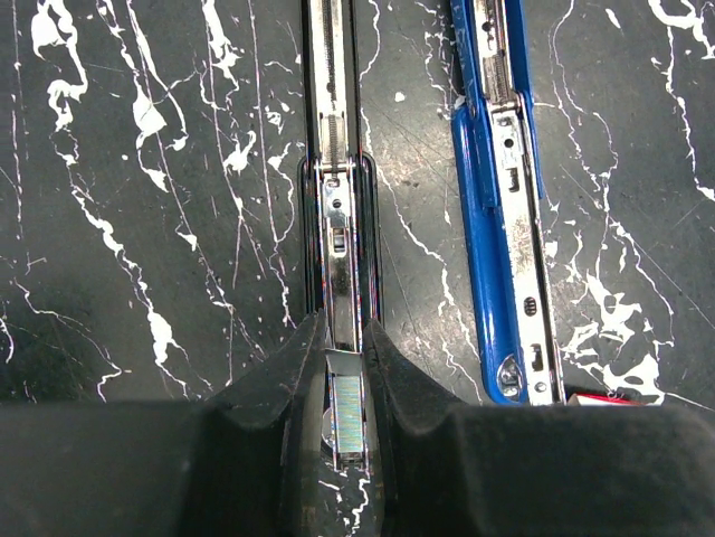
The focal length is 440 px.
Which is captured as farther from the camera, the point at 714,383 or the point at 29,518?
the point at 714,383

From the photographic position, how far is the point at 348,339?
19.3cm

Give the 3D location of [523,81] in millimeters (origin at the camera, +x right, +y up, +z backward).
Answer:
(72, 78, -180)

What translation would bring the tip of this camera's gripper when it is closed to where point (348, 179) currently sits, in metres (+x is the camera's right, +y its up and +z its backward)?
(0.001, 0.057, -0.035)

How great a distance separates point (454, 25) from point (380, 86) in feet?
0.142

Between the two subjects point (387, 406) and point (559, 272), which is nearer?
point (387, 406)

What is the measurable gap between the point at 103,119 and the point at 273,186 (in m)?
0.089

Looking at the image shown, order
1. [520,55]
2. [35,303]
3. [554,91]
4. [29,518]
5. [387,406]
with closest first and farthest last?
[29,518]
[387,406]
[520,55]
[554,91]
[35,303]

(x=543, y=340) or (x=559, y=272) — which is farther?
(x=559, y=272)

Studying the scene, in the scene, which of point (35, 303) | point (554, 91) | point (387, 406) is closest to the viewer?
point (387, 406)

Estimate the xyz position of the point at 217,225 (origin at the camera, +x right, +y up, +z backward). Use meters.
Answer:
(-0.066, 0.023, -0.218)

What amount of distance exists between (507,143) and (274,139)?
0.107 meters

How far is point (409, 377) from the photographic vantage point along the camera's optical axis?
9.1 centimetres

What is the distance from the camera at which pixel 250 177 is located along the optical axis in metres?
0.214

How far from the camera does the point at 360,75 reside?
0.206 meters

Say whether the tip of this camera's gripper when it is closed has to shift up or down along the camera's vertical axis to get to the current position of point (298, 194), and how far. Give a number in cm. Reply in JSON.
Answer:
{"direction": "up", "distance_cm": 5.5}

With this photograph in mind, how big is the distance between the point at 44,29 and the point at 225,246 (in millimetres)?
133

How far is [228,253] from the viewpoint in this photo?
220mm

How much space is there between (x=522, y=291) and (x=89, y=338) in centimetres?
21.7

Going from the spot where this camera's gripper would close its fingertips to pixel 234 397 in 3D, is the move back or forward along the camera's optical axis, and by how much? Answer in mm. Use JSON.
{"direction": "back", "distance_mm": 70}

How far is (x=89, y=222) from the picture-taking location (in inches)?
8.65

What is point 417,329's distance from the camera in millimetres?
222

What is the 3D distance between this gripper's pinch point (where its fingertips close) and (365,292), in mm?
60

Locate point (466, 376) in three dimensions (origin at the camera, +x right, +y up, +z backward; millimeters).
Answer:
(60, -54, -225)

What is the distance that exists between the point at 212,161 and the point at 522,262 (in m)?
0.152

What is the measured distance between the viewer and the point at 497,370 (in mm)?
216

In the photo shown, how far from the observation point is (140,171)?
0.215 m
